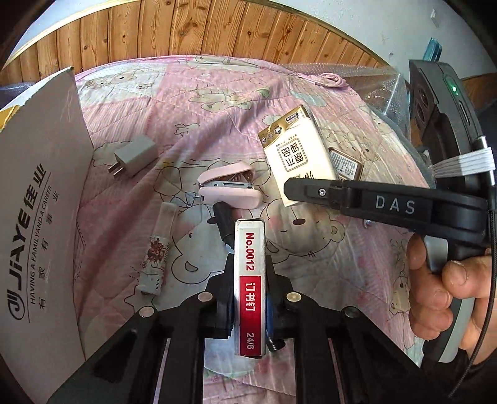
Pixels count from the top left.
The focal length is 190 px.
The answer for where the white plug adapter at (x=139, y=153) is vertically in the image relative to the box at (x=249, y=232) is up.
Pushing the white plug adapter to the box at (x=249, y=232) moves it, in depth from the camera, closer
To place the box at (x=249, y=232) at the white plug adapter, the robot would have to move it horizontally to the left in the image.
